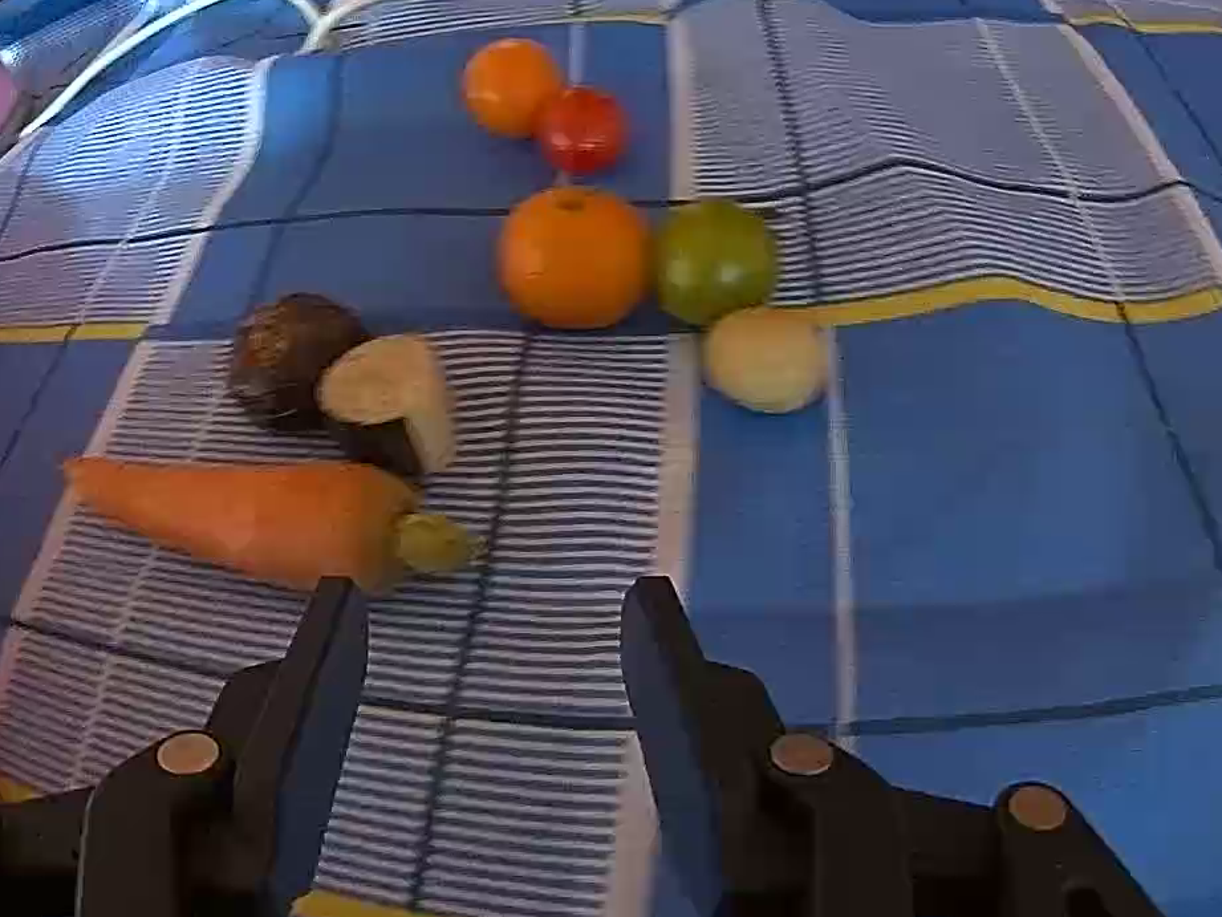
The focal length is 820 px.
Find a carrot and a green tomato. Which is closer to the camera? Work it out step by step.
Carrot: pixel (307, 522), depth ≈ 17.0 cm
Green tomato: pixel (711, 247), depth ≈ 19.3 cm
Comparison: 17.0 < 19.3
Closer: carrot
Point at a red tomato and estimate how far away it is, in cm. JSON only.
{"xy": [579, 133], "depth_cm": 24.7}
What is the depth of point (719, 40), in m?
0.273
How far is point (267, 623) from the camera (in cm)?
18.3
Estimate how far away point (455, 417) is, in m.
0.210
